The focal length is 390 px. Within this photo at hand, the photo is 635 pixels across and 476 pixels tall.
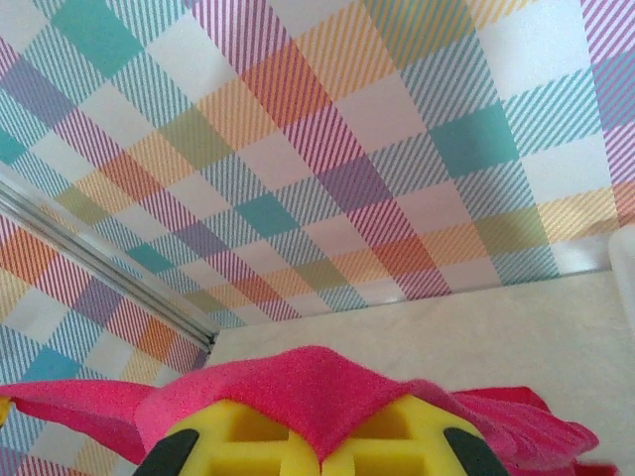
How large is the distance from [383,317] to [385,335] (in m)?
0.042

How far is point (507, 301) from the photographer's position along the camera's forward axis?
650 millimetres

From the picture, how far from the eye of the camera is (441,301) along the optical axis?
723 mm

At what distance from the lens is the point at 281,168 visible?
58.8cm

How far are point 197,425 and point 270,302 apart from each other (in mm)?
842

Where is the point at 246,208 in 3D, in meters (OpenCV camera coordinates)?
(-0.114, -0.053, 0.673)

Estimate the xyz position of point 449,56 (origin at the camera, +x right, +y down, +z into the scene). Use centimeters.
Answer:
(14.8, -19.9, 41.9)

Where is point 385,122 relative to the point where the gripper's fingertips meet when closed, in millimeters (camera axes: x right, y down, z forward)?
(91, -184, 402)

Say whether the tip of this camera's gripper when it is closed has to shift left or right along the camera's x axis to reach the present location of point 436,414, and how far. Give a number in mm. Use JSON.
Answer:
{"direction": "right", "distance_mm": 20}

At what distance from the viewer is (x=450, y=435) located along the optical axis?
6.0cm

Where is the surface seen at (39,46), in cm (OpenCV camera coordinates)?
(-36.5, -25.8, 51.5)

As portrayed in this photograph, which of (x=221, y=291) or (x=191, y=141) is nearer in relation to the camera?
(x=191, y=141)

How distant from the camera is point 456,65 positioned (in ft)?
1.397

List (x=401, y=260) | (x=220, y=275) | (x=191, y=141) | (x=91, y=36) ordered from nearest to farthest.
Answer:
(x=91, y=36), (x=191, y=141), (x=401, y=260), (x=220, y=275)

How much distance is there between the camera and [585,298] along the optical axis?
1.913 ft

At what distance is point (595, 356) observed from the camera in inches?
20.79

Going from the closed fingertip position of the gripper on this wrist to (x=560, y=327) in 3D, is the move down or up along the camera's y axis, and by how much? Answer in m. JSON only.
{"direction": "down", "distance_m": 0.097}

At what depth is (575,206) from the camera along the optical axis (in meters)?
0.529

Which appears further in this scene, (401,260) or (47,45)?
(401,260)

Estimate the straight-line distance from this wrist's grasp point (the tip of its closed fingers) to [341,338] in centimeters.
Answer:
73.0

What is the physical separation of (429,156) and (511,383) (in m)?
0.352

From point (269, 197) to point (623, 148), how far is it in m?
0.477

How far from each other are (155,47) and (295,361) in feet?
1.682

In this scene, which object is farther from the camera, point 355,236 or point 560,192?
point 355,236

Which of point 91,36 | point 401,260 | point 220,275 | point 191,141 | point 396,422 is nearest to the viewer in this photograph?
point 396,422

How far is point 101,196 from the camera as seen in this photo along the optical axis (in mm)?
733

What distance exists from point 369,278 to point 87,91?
553 millimetres
